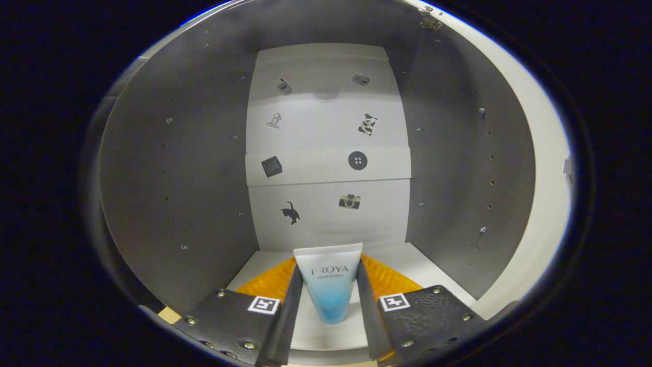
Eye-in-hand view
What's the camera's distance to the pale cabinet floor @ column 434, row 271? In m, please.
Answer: Roughly 0.202 m
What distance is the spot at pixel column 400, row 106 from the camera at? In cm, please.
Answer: Roughly 32.2 cm
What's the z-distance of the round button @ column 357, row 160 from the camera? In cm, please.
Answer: Roughly 32.3 cm
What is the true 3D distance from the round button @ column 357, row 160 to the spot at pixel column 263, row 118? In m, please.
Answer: Roughly 0.224 m
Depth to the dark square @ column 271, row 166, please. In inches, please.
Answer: Roughly 12.6 in
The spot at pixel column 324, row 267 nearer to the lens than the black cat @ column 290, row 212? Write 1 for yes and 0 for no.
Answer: 1
